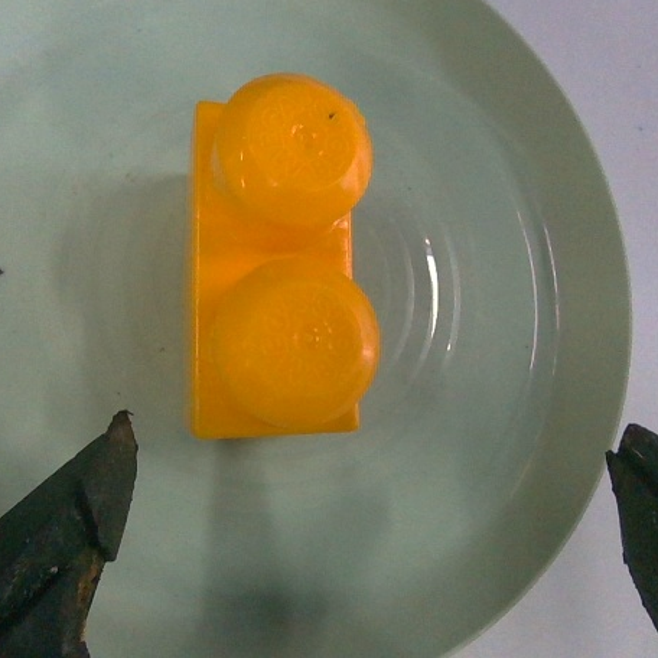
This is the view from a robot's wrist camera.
Input: Relative to my fingertips, how far to the side is the yellow block located at [279, 269]? (Unit: centimetres)
Output: left by 1.5 cm
Input: In the image seen by the wrist camera, must the arm shift upward or downward to aim at the yellow block located at [279, 269]?
Output: up
Input: From fingertips to the pale green plate located at [537, 254], what's the distance? (Unit: centimetres)
Output: 9.1 cm
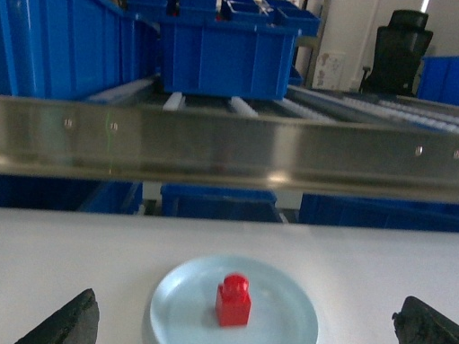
Input: In the image seen by the wrist camera, must the arm shift upward or downward to aim at the red block?
Output: down
